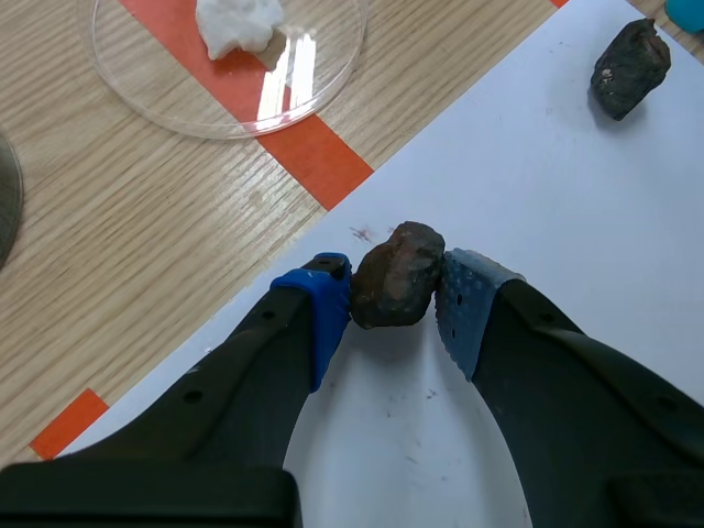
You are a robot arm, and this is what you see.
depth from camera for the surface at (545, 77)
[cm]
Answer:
14.8 centimetres
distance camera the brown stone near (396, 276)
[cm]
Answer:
11.2 centimetres
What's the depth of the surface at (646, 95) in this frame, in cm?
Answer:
13.6 centimetres
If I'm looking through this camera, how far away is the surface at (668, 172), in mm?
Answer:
142 millimetres
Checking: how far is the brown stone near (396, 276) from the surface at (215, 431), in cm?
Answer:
6.1 centimetres
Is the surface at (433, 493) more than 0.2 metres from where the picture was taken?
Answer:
nope
